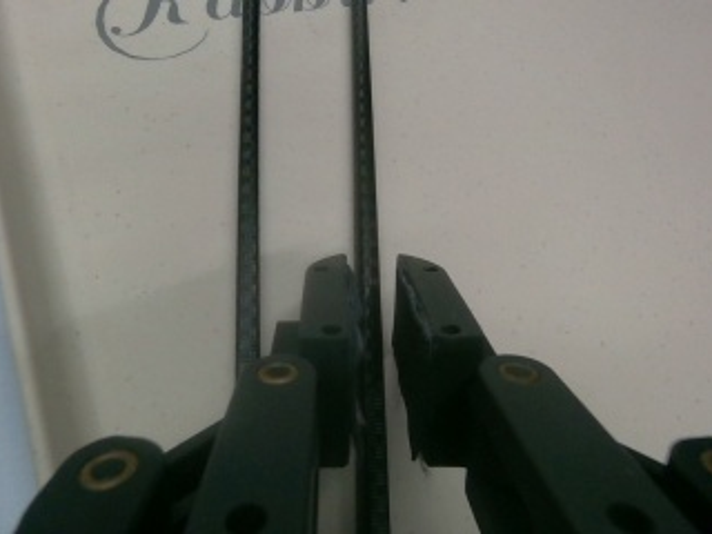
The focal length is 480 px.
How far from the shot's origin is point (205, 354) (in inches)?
4.07

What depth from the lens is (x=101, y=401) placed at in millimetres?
95

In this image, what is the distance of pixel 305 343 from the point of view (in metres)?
0.07

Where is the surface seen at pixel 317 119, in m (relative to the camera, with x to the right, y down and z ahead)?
(-0.011, -0.040, 0.132)

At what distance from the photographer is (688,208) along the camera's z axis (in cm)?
15.7

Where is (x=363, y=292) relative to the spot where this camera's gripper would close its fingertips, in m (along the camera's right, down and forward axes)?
(-0.001, -0.002, -0.013)

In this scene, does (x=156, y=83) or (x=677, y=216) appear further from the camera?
(x=677, y=216)

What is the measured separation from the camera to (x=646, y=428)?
0.399ft

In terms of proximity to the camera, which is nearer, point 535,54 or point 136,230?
point 136,230

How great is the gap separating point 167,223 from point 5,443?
0.06m

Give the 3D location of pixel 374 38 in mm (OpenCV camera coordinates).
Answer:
(5, -69, 147)

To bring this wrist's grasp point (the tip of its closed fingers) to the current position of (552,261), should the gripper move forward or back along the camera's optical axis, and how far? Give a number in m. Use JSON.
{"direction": "forward", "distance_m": 0.022}

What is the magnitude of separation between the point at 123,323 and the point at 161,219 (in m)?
0.03

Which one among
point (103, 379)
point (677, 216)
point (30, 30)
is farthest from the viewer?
point (677, 216)

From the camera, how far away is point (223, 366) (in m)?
0.10

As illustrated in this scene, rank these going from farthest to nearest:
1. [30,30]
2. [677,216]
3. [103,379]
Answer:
[677,216], [30,30], [103,379]

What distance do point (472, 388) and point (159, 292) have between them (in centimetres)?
7.1

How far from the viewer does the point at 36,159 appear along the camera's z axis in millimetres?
107

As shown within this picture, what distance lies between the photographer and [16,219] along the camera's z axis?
0.331 ft

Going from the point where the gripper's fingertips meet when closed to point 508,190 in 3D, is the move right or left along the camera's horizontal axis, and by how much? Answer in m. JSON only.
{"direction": "right", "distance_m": 0.041}

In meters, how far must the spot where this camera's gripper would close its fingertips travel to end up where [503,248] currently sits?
0.04

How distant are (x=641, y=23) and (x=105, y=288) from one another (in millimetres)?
202

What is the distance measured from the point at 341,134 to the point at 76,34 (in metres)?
0.07

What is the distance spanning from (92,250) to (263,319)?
0.04m

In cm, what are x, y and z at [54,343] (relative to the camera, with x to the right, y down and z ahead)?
(-6.3, 1.6, 9.6)

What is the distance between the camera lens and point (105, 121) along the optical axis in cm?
11.5
